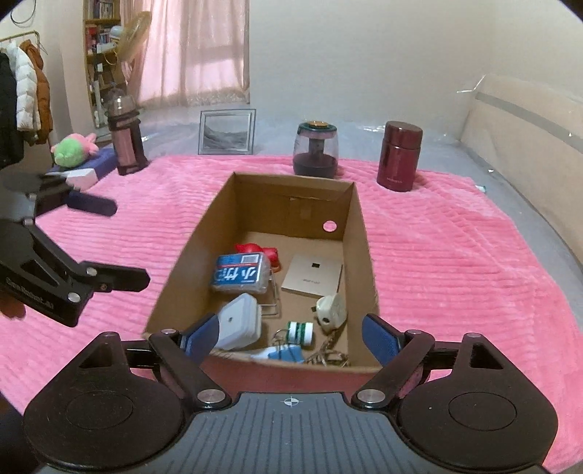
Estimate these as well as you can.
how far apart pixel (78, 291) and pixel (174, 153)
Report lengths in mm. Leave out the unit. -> 987
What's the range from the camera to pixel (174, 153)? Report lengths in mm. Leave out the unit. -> 948
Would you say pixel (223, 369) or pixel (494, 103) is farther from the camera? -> pixel (494, 103)
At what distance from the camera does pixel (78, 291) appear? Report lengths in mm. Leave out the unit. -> 116
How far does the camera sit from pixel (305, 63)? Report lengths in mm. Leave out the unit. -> 1167
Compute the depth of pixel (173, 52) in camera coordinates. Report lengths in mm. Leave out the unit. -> 1688
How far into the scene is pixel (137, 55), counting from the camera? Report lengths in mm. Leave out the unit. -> 1667
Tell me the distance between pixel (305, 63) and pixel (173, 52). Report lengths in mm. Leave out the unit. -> 1387
